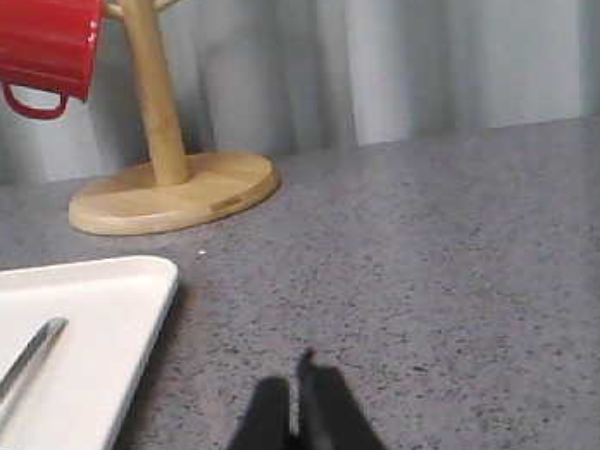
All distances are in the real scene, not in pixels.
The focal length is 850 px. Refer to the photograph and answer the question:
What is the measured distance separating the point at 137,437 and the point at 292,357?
75 mm

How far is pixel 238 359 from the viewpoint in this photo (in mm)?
370

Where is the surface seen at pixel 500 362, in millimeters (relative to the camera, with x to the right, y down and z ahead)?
(79, 54, 338)

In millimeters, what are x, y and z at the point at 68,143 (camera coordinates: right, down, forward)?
(-191, -67, 696)

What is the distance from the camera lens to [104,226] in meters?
0.55

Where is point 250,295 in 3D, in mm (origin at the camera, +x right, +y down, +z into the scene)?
(-25, 36, 430)

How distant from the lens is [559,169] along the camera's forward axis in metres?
0.55

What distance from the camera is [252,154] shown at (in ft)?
2.11

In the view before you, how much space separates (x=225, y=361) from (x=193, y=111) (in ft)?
1.15

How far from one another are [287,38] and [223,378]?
37.1 cm

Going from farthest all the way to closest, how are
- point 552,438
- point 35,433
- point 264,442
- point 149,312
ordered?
point 149,312
point 35,433
point 552,438
point 264,442

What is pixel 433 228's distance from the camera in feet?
1.58

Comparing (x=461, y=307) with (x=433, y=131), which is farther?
(x=433, y=131)

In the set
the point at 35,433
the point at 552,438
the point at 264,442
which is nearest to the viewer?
the point at 264,442

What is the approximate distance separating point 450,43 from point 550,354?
36.8 centimetres

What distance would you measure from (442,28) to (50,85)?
11.65 inches

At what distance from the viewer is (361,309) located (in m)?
0.40

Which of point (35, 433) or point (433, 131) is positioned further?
point (433, 131)

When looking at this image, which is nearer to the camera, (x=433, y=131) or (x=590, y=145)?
(x=590, y=145)

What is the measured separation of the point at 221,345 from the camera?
1.261ft

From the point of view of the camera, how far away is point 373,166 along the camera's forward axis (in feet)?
2.01

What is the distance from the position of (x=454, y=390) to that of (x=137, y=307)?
17.8 cm

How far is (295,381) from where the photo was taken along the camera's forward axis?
34.3 centimetres
